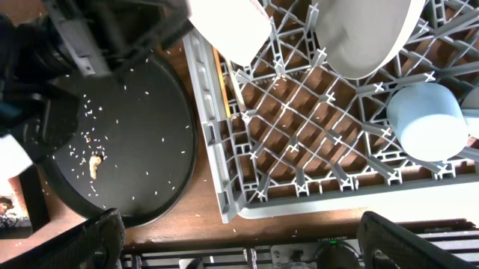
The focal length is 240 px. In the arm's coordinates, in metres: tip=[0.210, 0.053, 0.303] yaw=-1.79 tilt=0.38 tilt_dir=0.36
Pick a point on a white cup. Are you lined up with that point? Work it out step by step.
White cup: at (424, 115)
Spot straight below the gripper: (279, 135)
Error right in the picture ≈ 0.160 m
Error up in the picture ≈ 0.039 m
Picture right, in the arm's axes = (cos(yaw), sin(yaw)) = (cos(-1.79), sin(-1.79)) = (-0.217, -0.976)
Picture up, in the arm's axes = (-sin(yaw), cos(yaw)) = (0.976, -0.217)
Move = error right × picture right + error up × picture up = 0.160 × (-0.217, -0.976) + 0.039 × (0.976, -0.217) = (0.003, -0.165) m
Target = tip + move = (0.210, 0.053) + (0.003, -0.165) = (0.213, -0.112) m
Distance to move = √(0.003² + (-0.165)²) = 0.165 m
Lined up (within 0.02 m)? 0.165 ≥ 0.02, so no
